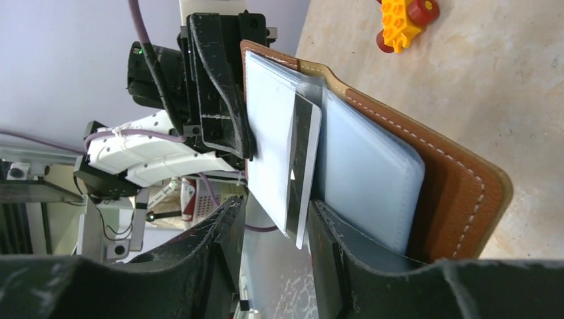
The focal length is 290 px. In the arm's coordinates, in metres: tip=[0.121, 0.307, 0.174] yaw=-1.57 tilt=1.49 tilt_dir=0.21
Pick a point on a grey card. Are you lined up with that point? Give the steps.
Grey card: at (307, 153)
Where the gripper would land, going straight down: (290, 203)
Gap right in the image ≈ 0.034 m
Gap up in the image ≈ 0.012 m
Image right, in the arm's axes = (cos(yaw), sin(yaw)) = (cos(-1.57), sin(-1.57)) = (0.001, -1.000)
Image up, in the arm's axes = (-sin(yaw), cos(yaw)) = (1.000, 0.001)
Move = gap right × image right + gap up × image up = 0.034 × (0.001, -1.000) + 0.012 × (1.000, 0.001) = (0.012, -0.034) m
New position = tip + move = (0.121, 0.307) + (0.012, -0.034) = (0.133, 0.273) m
Distance to move = √(0.012² + (-0.034)²) = 0.036 m
Lined up (within 0.02 m)? 0.036 ≥ 0.02, so no
